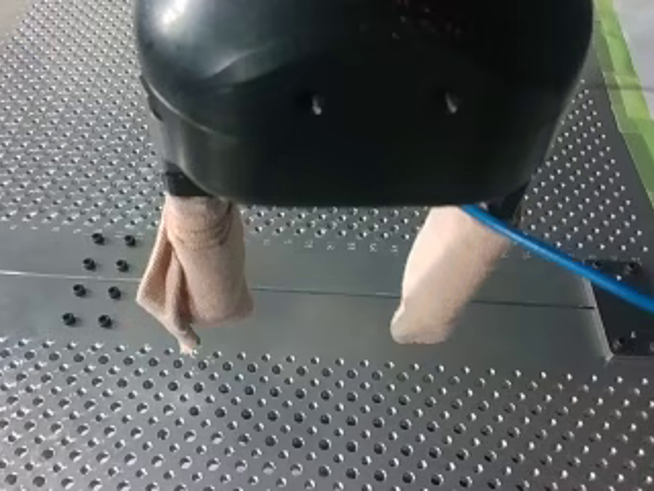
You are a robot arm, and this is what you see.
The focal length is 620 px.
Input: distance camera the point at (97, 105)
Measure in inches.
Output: 27.9 in.
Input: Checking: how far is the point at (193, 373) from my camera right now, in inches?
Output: 19.4 in.
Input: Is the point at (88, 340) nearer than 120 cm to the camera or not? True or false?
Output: True.
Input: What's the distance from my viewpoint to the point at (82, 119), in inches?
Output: 27.3 in.
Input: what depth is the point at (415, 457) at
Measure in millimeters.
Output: 456 mm.
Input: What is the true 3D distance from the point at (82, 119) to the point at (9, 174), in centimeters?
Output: 10.7 cm.
